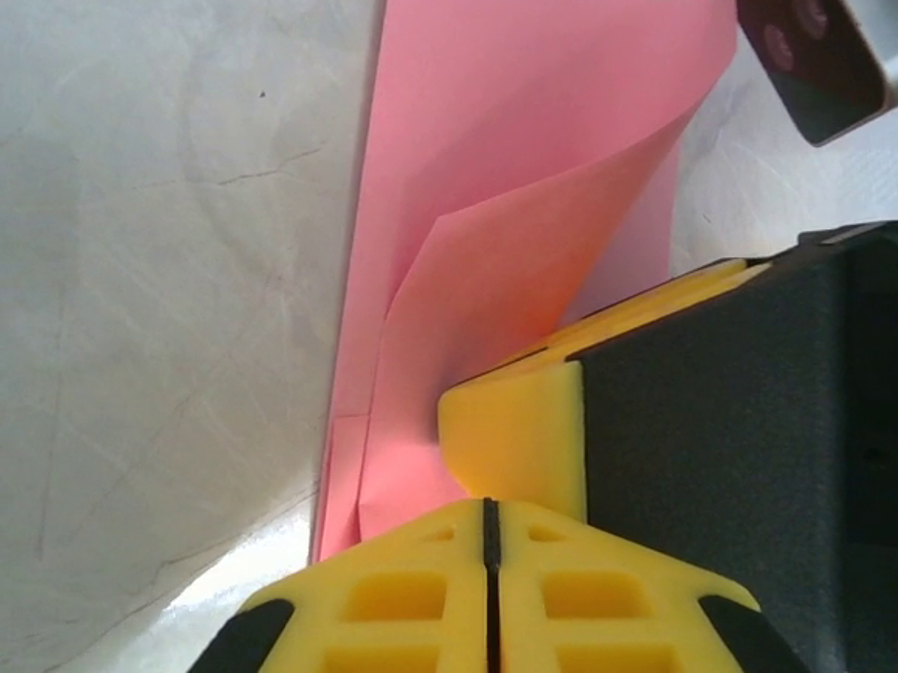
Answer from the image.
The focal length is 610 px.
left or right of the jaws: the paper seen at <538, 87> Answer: Right.
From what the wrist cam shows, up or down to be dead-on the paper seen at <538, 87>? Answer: Up.
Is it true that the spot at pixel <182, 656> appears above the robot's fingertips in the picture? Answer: No.
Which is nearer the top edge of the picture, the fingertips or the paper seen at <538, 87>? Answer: The paper seen at <538, 87>.
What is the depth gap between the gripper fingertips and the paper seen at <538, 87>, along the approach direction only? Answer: 2.6in.
